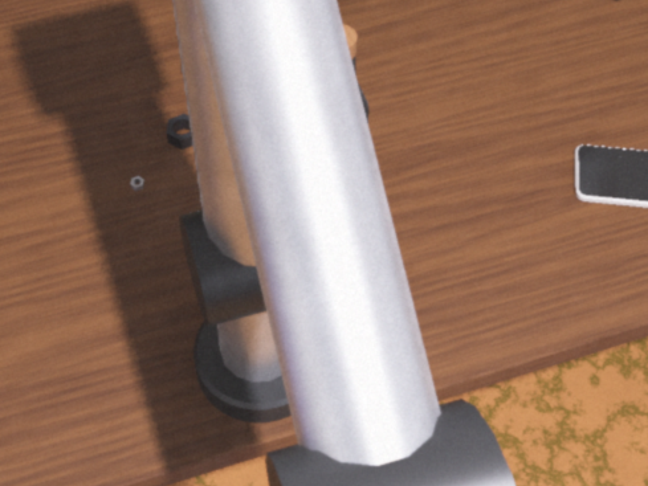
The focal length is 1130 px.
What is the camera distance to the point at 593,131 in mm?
1206

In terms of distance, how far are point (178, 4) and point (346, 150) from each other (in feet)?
0.656

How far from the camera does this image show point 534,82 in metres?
1.244

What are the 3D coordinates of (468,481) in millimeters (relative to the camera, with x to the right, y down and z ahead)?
(63, 105, 500)

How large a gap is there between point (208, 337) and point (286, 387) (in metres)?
0.493

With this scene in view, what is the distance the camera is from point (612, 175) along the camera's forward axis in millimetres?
1164

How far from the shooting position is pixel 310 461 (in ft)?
1.673

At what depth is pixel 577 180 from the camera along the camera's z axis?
3.807 feet

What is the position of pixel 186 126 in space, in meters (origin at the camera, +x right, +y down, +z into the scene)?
(-0.147, -0.125, 1.196)

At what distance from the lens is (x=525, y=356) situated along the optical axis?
1.054 meters

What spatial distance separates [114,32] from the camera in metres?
1.279

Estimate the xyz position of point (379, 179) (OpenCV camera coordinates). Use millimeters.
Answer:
(26, -30, 540)

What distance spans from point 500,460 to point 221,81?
218mm

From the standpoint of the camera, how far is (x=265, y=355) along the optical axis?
3.135ft

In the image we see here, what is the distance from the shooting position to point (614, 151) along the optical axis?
1181 mm
